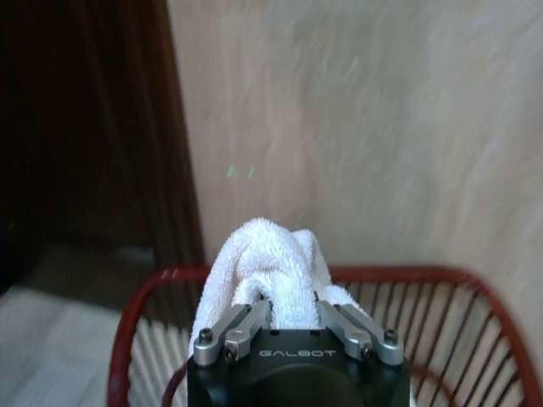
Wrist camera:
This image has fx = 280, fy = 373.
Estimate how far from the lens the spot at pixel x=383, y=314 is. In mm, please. About 393mm
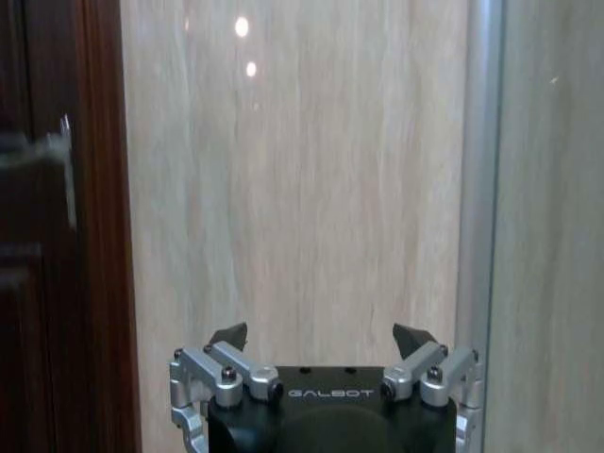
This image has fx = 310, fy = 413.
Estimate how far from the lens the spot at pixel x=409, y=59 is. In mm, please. About 513mm
